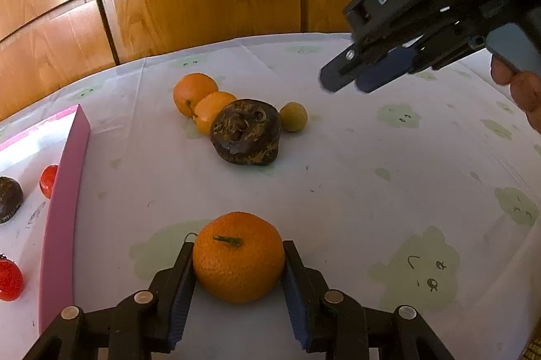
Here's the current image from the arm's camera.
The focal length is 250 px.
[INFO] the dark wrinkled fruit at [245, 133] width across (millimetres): 49
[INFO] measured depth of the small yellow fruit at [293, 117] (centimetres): 19.2
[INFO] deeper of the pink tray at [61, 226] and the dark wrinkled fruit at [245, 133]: dark wrinkled fruit
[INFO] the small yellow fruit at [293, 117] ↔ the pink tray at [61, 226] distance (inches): 7.2
